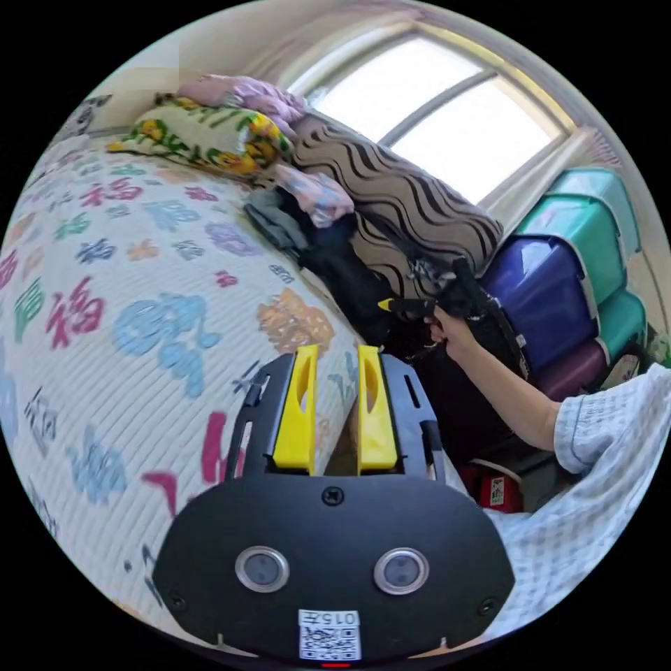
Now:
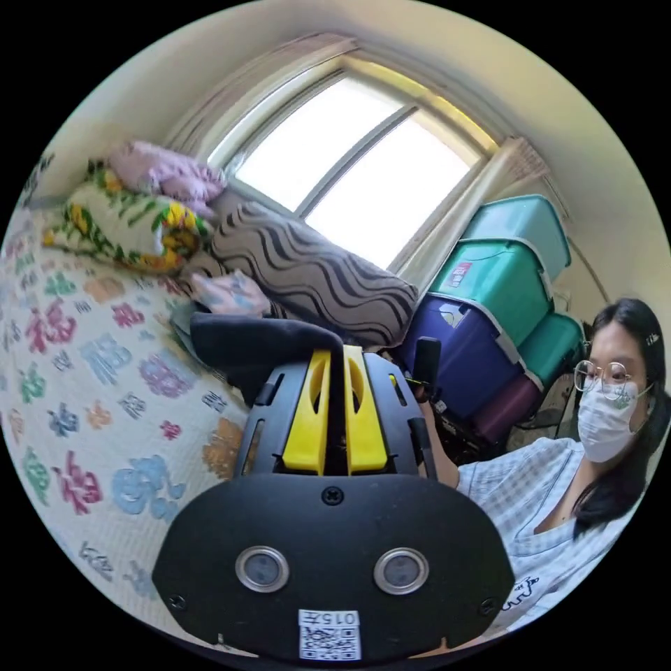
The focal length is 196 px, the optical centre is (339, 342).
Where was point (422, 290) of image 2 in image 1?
[507, 230]
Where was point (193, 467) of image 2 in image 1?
[240, 320]
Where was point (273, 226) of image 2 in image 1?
[360, 142]
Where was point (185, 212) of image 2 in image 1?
[270, 123]
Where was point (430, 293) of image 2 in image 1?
[515, 233]
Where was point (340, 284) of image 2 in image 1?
[427, 200]
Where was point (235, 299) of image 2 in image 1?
[321, 189]
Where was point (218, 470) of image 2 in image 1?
[271, 332]
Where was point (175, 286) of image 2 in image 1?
[249, 188]
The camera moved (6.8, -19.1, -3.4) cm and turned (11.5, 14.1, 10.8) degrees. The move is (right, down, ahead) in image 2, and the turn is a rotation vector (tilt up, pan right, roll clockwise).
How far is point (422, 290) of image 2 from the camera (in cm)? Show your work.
In image 1: (507, 230)
Lens distortion: too large to triangulate
Depth ≈ 78.2 cm
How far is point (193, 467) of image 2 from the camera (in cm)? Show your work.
In image 1: (240, 320)
Lens distortion: too large to triangulate
Depth ≈ 26.9 cm
